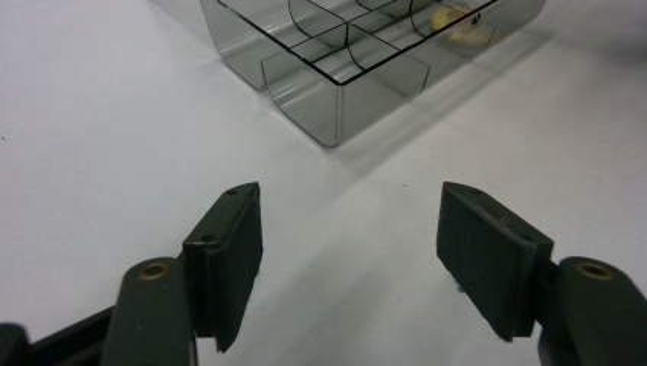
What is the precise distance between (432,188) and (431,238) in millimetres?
26

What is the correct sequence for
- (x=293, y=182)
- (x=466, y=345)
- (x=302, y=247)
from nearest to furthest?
(x=466, y=345) → (x=302, y=247) → (x=293, y=182)

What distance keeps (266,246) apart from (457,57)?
0.142 m

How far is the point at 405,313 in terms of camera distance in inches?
4.73

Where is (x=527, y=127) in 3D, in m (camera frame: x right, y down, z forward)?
(0.110, -0.030, 0.177)

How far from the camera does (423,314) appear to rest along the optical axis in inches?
4.72

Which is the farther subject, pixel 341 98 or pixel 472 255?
pixel 341 98

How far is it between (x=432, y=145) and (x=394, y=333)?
0.095 metres

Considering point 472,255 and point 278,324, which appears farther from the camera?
point 278,324

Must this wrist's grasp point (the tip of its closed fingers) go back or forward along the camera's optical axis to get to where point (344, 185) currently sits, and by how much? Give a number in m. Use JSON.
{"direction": "forward", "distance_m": 0.042}

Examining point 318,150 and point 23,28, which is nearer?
point 318,150

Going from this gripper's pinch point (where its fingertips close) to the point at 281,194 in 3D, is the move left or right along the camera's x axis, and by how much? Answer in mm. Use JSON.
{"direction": "left", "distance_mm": 29}

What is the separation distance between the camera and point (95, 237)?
0.141 metres

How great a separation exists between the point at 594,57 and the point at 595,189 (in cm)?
11.9

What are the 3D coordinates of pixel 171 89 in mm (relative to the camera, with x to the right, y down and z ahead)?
(-93, -57, 201)

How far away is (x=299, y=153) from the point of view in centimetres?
16.8

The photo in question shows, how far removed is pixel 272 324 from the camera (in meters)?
0.119

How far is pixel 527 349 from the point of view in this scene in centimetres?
11.0

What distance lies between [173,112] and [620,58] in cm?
28.4

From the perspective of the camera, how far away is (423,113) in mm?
185

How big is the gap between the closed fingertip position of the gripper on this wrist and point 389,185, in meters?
0.047

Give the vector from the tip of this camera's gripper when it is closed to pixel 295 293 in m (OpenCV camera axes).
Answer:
(-0.020, 0.034, 0.011)

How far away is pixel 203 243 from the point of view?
63mm

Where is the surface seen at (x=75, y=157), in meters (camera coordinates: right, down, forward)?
(-0.127, -0.013, 0.168)

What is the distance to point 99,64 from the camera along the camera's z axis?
21.8 cm

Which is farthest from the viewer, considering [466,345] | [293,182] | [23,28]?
[23,28]

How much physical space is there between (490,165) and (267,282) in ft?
0.388
